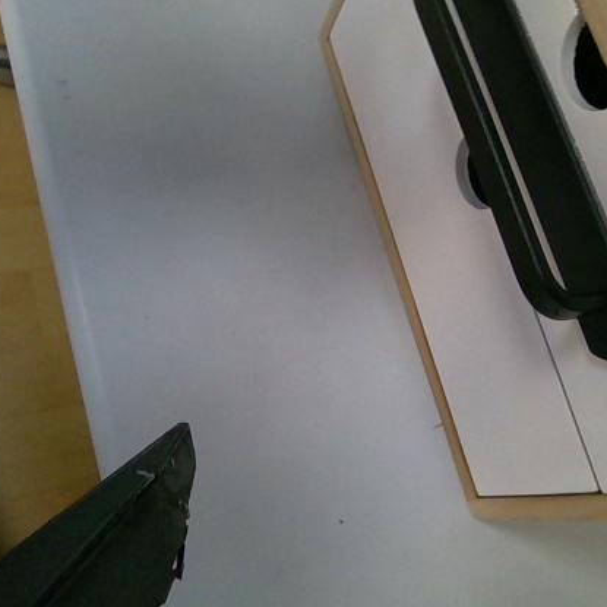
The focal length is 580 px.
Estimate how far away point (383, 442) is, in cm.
34.6
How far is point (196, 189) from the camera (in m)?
0.349
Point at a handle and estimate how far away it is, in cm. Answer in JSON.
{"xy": [514, 127], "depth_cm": 23.4}
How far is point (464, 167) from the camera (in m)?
0.296
